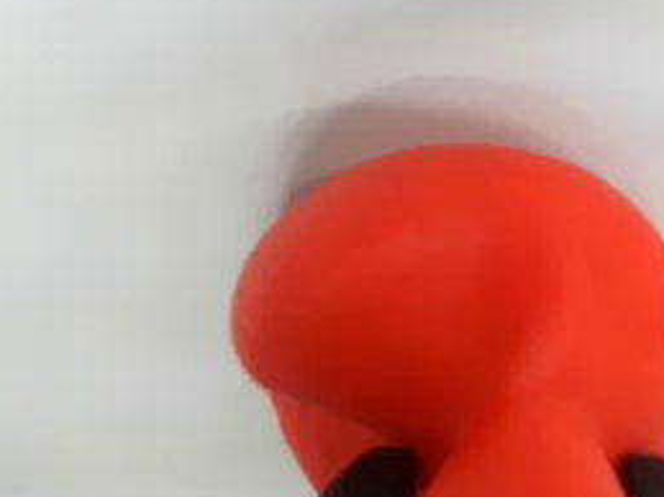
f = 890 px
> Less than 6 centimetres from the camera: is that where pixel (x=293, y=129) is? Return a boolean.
false
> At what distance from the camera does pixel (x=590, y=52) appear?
11.4 centimetres
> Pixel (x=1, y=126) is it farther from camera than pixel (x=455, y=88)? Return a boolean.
true
